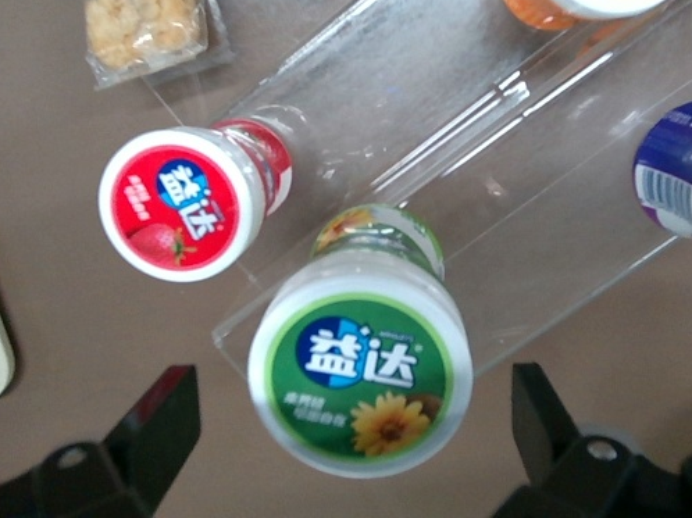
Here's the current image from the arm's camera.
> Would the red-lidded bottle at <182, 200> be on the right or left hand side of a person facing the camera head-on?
right
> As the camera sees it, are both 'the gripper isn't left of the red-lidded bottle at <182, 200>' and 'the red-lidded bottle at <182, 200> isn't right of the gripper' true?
yes
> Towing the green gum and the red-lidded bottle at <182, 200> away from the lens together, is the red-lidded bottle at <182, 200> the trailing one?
no
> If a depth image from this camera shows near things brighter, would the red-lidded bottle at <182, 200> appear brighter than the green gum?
no
